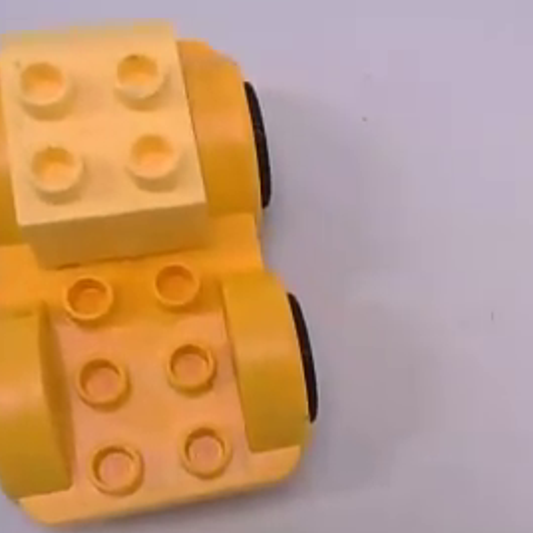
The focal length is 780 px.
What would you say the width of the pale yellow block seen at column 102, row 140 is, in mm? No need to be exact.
32
